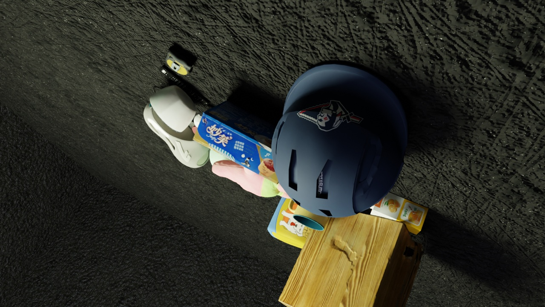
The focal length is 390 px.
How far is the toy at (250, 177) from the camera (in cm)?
106.0
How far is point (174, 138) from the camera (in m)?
1.101
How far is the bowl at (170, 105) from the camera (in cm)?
97.1
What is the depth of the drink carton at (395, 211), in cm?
93.5
